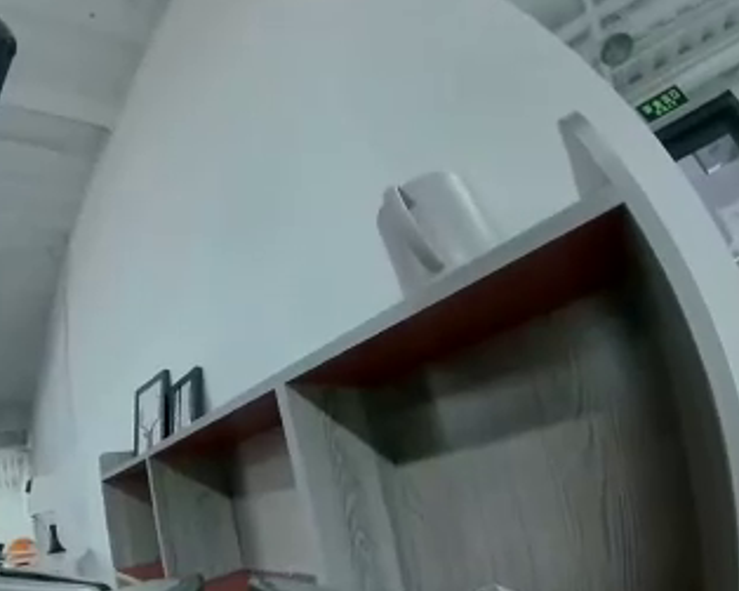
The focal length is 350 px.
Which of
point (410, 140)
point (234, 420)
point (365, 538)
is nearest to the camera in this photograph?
point (365, 538)

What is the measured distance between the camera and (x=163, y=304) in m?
0.722

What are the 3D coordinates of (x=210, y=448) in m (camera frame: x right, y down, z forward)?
(-0.227, 0.222, 0.455)

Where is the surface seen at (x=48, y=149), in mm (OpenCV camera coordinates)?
(-1416, -846, 1291)

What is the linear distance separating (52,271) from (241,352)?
7.454ft

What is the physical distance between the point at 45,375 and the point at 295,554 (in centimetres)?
268.0

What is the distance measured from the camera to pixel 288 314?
48.2cm

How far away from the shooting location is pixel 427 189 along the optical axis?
10.90 inches

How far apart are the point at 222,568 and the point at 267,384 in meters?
0.355

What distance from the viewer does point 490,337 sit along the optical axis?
327 millimetres

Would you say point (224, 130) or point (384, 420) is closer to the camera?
point (384, 420)

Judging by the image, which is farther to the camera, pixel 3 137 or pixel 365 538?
pixel 3 137

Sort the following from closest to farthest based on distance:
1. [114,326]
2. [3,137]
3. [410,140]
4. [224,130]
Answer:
[410,140], [224,130], [114,326], [3,137]

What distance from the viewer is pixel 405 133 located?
1.409ft

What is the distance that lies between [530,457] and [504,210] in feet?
0.692

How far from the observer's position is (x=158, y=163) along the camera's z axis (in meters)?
0.876

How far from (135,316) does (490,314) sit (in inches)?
34.80

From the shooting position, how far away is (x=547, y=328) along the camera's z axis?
1.003 ft

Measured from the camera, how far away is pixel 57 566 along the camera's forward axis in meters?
0.772

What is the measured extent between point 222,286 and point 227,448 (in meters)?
0.280

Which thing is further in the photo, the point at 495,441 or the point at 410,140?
the point at 410,140

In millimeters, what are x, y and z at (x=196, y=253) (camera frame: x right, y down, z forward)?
(-329, -99, 665)

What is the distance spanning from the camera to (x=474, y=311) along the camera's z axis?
255mm
